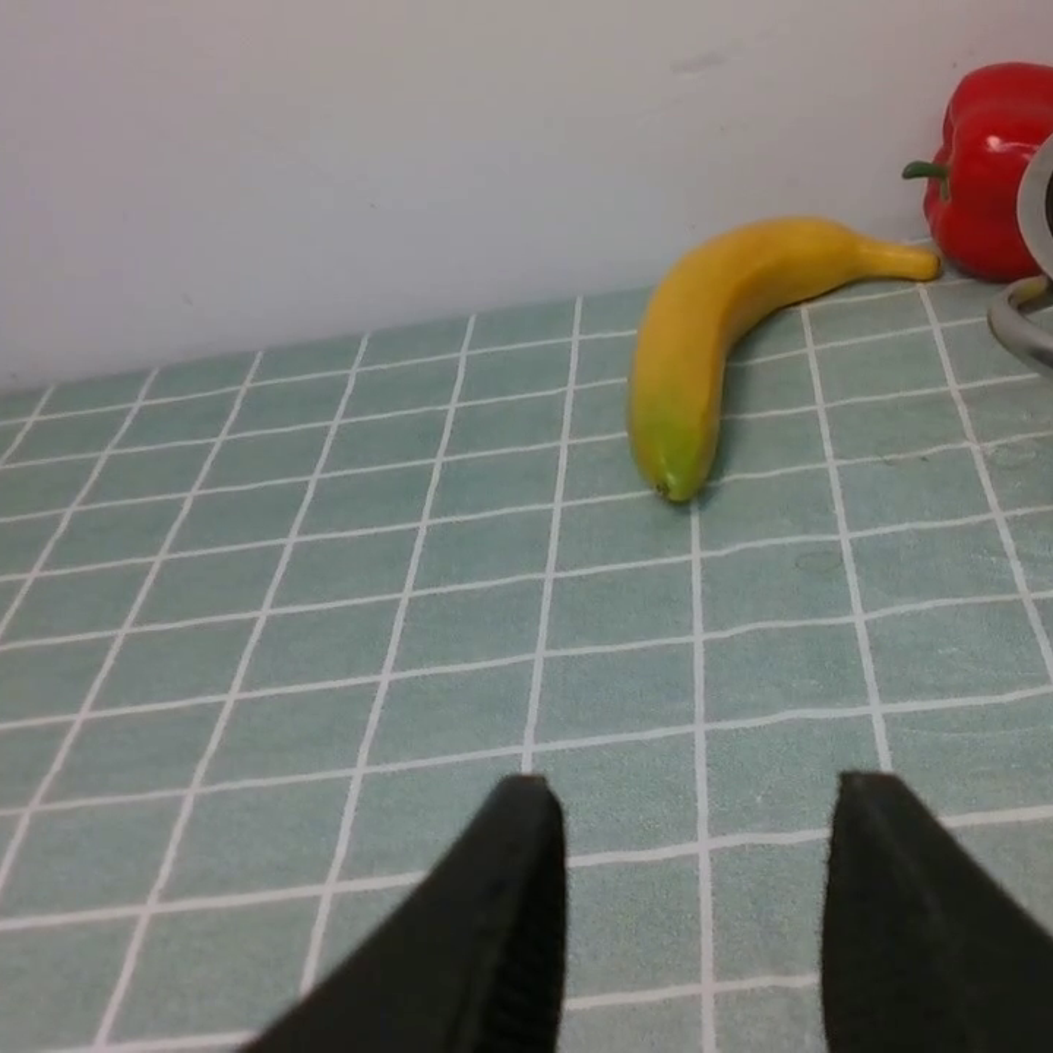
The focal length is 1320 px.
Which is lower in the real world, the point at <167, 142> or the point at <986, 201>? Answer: The point at <986, 201>
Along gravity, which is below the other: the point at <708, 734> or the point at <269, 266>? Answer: The point at <708, 734>
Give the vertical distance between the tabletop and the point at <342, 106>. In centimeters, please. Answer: 9.3 centimeters
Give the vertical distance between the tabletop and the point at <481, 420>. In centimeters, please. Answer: 0.0 centimeters
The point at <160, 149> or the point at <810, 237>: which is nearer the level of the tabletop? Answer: The point at <810, 237>
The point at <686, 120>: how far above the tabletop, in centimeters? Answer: 6.5 centimeters
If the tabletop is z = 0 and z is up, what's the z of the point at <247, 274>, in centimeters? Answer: 3.2 centimeters
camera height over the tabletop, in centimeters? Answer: 24.7 centimeters
